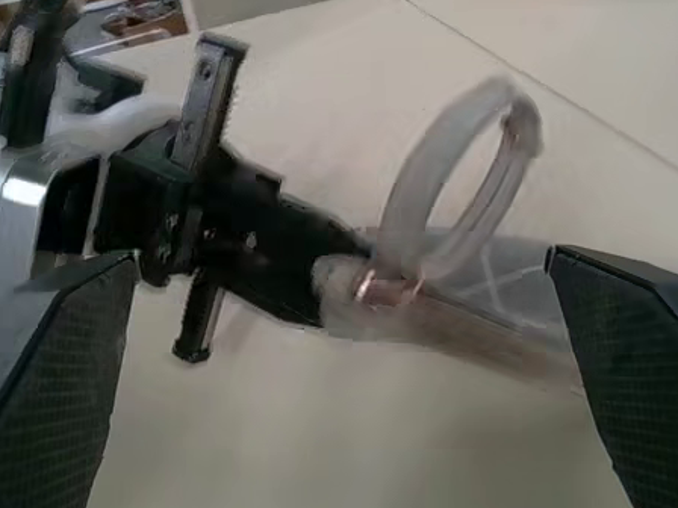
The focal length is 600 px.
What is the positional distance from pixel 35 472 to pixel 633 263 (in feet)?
0.27

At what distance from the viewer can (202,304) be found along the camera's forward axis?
7.78 inches

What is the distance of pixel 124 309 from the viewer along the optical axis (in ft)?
0.32

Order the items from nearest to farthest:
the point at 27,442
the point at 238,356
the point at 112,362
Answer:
the point at 27,442 → the point at 112,362 → the point at 238,356

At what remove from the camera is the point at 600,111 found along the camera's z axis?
0.40m

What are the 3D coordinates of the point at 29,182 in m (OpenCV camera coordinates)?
(-0.070, -0.016, 0.132)

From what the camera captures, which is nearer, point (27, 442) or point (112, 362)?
point (27, 442)

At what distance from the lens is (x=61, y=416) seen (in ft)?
0.23

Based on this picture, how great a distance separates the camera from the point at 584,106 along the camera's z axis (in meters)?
0.41

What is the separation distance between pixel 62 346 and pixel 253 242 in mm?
112

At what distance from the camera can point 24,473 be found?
0.209 ft

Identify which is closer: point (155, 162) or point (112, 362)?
point (112, 362)

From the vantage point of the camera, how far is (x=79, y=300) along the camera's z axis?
79 millimetres

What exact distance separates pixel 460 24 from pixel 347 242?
18.90 inches

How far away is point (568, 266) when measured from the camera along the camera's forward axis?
9.9 centimetres

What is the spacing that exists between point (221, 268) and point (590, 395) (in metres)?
0.12

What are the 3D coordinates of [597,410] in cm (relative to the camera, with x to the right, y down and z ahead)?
(3.8, 2.3, 9.1)

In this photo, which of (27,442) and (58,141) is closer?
(27,442)

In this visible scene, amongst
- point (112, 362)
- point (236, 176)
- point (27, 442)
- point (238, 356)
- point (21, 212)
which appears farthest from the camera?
point (238, 356)

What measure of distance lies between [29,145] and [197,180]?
46 mm

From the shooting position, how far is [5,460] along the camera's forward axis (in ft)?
0.20

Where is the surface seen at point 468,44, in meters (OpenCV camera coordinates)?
(0.117, -0.190, 0.538)

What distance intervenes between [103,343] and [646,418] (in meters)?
0.07
